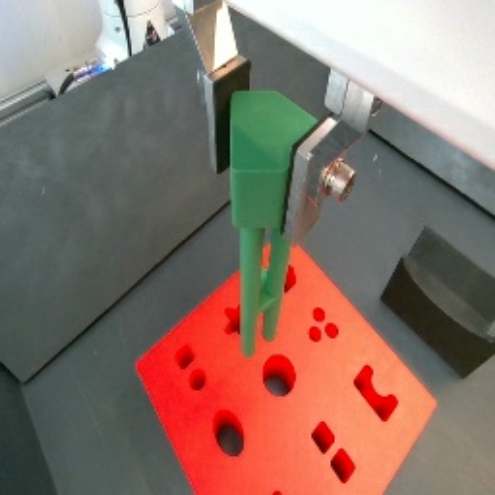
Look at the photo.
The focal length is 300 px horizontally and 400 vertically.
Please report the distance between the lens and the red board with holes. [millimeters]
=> 309 millimeters
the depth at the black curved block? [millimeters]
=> 416 millimeters
